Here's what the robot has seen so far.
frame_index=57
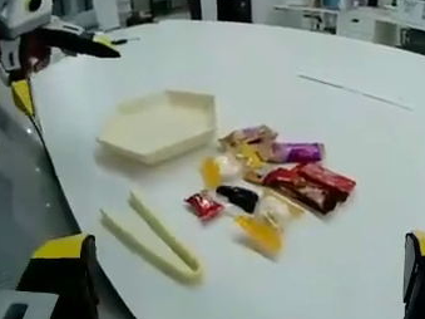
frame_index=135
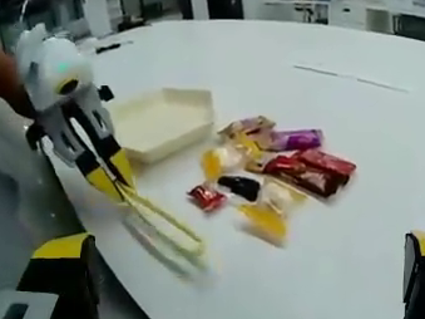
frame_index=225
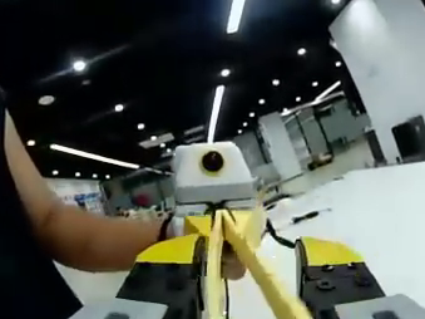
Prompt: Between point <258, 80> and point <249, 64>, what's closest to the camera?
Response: Point <249, 64>

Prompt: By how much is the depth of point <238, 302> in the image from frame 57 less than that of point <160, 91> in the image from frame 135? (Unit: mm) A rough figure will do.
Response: 316 mm

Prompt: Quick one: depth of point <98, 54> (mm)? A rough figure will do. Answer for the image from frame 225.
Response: Approximately 2753 mm

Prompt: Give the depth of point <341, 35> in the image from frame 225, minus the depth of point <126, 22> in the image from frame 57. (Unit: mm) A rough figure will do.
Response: -2475 mm

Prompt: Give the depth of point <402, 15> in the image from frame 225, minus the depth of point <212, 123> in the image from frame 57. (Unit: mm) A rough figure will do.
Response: 1722 mm

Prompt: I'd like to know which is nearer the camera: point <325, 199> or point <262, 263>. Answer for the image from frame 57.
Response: Point <262, 263>

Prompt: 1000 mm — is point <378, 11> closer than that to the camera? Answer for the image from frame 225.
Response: No

